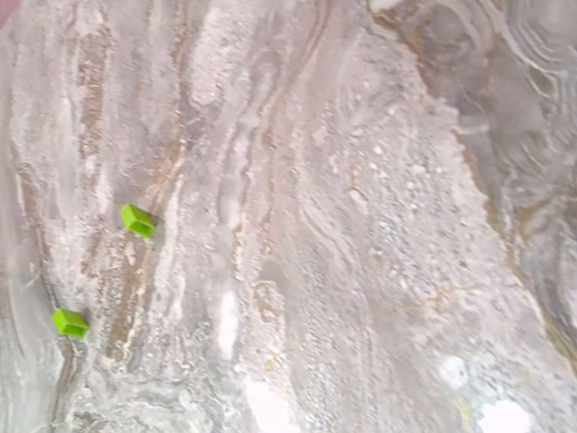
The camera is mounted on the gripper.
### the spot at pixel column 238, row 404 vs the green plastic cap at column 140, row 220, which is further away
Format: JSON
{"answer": "green plastic cap at column 140, row 220"}

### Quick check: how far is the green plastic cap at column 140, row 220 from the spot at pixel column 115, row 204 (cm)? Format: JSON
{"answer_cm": 4.8}

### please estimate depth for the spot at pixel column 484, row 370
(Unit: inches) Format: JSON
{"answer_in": 8.0}

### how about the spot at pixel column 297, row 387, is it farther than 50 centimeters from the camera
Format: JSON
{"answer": false}

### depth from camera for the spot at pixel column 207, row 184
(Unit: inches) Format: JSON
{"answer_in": 12.1}

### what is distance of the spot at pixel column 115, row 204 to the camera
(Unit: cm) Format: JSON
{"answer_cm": 35.0}

